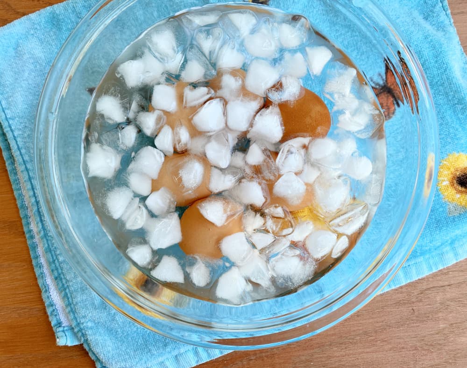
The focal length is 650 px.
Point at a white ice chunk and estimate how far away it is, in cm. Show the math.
Position in the image: (267, 125)
Edge pixels: (258, 139), (278, 108)
Span in the image = √((278 - 258)² + (139 - 108)²) = 37 px
Actual span ≈ 2.6 cm
Depth = focal length · actual span / span in the image = 650 · 2.6 / 37 = 45.7 cm
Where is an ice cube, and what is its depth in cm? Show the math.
Position in the image: (141, 71)
Edge pixels: (116, 75), (164, 66)
Span in the image = √((164 - 116)² + (75 - 66)²) = 49 px
Actual span ≈ 3.5 cm
Depth = focal length · actual span / span in the image = 650 · 3.5 / 49 = 46.4 cm
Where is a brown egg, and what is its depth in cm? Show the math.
Position in the image: (204, 232)
Edge pixels: (181, 232), (242, 230)
Span in the image = √((242 - 181)² + (232 - 230)²) = 61 px
Actual span ≈ 4.3 cm
Depth = focal length · actual span / span in the image = 650 · 4.3 / 61 = 45.8 cm
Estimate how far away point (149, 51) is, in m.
0.477
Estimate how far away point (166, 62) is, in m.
0.477
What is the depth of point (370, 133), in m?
0.486
